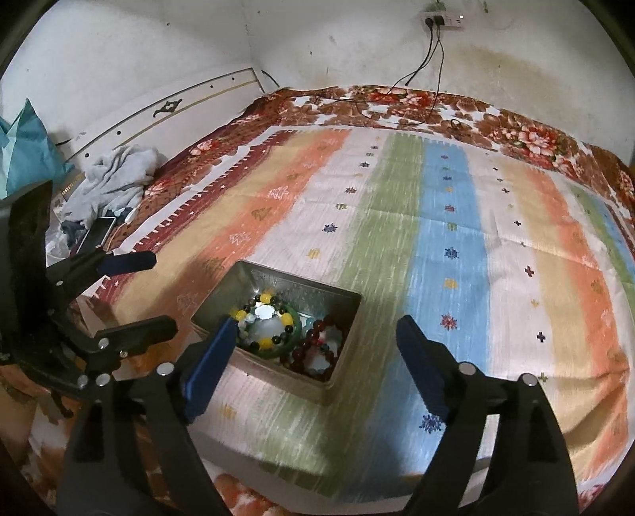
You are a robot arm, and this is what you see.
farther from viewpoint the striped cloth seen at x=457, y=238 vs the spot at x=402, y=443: striped cloth seen at x=457, y=238
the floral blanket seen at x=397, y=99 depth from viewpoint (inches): 32.9
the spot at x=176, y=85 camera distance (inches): 27.5
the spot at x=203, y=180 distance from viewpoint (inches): 22.3
